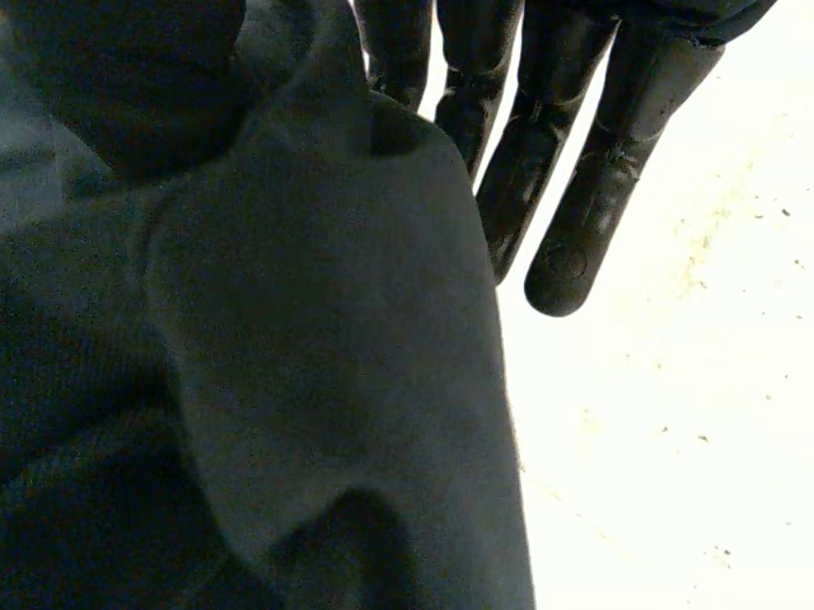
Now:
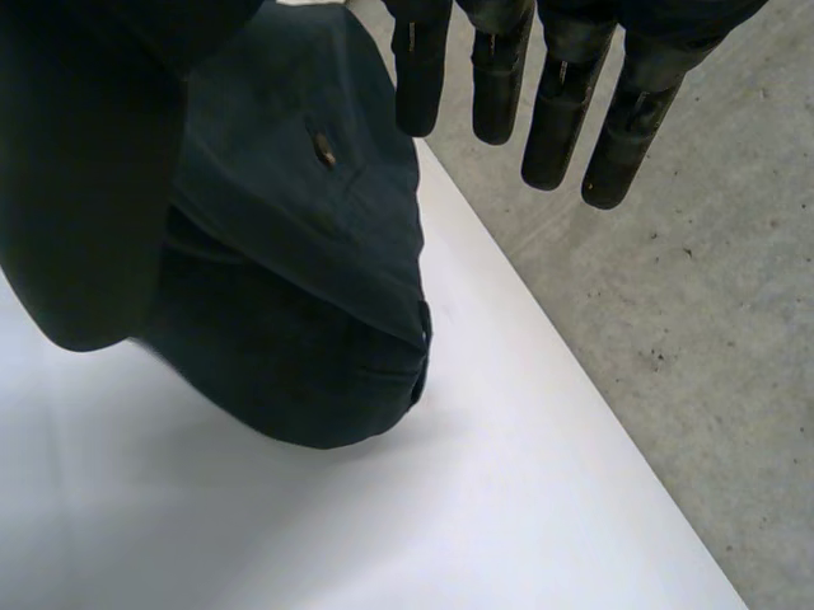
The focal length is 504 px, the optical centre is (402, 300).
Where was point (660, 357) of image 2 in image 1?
[726, 552]
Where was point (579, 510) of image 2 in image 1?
out of view
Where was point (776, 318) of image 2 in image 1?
out of view
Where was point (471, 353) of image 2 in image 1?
out of view
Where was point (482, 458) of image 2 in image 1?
out of view
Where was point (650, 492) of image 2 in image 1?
out of view
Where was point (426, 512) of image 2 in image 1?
out of view
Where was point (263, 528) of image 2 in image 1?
out of view
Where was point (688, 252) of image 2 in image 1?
[703, 438]
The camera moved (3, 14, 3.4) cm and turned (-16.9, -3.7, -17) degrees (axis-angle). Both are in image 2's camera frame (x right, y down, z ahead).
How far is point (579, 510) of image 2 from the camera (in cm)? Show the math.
Match in image 1: out of view, so can't triangulate
Estimated depth ≈ 34.7 cm
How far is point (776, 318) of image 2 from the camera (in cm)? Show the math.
Match in image 1: out of view, so can't triangulate
Estimated depth ≈ 48.7 cm
